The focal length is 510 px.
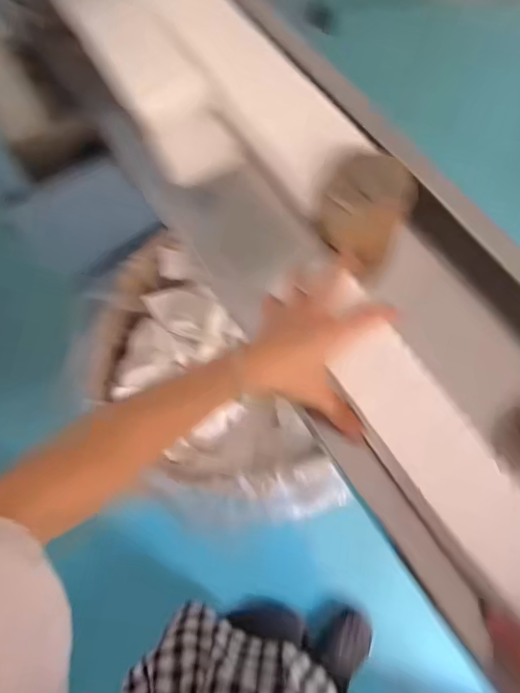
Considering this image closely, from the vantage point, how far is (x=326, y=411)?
18.77 inches

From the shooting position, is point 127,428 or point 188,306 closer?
point 127,428

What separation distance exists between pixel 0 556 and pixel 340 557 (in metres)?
1.081

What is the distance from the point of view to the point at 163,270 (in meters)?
1.129

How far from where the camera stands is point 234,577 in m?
1.225

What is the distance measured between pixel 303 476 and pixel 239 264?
0.602m

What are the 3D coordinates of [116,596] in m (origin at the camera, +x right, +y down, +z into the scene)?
(-0.319, 0.555, 1.174)

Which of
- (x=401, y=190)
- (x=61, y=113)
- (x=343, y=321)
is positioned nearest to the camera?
(x=343, y=321)

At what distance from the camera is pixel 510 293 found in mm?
621

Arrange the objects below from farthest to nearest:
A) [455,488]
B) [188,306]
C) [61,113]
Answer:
[188,306] > [61,113] > [455,488]

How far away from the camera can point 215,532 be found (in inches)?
47.83

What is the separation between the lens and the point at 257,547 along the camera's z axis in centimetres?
122.4

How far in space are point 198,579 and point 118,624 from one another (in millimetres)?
193

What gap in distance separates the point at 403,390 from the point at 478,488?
3.95 inches

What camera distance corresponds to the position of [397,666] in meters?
1.211

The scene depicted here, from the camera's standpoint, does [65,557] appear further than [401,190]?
Yes

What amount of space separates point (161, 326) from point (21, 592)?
828mm

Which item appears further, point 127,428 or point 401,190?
point 401,190

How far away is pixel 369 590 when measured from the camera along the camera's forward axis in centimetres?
125.4

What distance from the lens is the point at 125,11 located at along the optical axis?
2.303 feet

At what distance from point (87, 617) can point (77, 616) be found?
2.3 centimetres

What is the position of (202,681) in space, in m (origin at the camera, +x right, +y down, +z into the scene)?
(-0.050, 0.295, 0.467)

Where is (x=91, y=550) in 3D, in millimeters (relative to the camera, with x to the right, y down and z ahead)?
(-371, 445, 1156)
